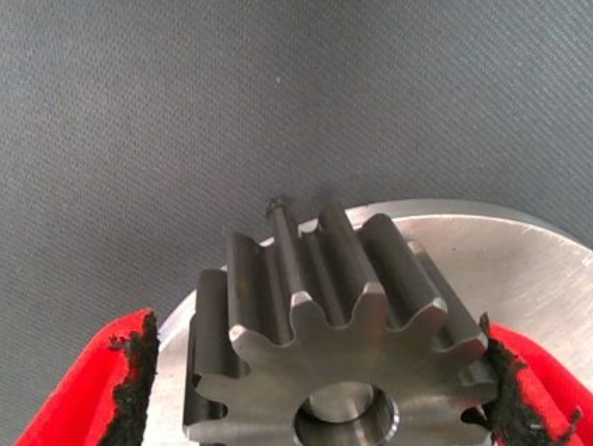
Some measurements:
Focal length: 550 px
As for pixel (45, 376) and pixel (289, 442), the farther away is pixel (45, 376).
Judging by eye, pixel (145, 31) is 9.4 cm from the camera.
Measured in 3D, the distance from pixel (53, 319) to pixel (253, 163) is 5.6 cm.
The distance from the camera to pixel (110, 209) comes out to 10.8 cm.
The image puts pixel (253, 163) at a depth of 10.8 cm.
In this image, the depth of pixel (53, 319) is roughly 11.8 cm.
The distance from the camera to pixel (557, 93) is 11.1 cm.
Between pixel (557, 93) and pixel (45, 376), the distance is 12.7 cm.
